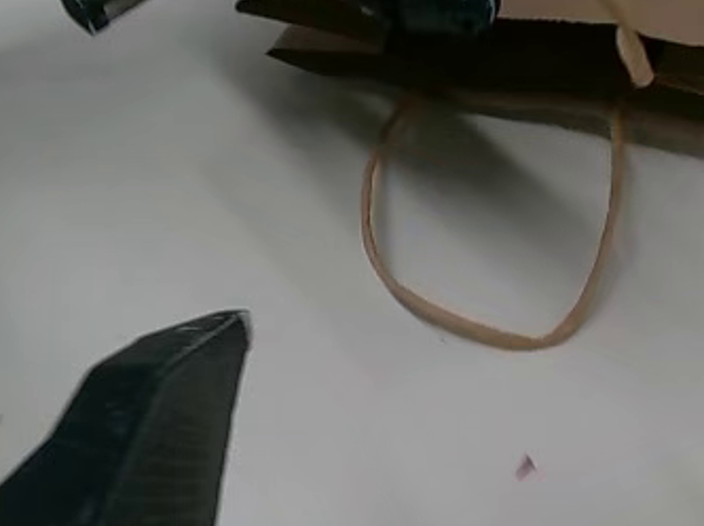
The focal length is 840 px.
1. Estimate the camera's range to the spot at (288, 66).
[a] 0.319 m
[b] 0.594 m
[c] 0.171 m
[a] 0.319 m
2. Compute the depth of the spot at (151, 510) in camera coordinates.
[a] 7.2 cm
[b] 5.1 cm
[a] 7.2 cm
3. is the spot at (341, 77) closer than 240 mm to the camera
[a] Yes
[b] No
[b] No
